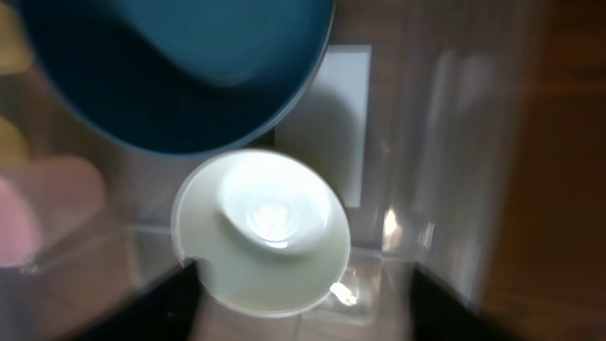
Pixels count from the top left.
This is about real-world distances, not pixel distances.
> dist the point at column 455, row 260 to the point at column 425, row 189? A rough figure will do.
7 cm
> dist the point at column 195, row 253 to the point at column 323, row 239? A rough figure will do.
10 cm
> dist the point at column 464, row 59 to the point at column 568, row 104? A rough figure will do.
8 cm
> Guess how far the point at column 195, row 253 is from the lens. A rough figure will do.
25 cm
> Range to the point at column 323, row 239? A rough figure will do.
26 cm
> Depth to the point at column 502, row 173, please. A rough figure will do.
25 cm
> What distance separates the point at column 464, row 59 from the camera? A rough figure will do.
24 cm
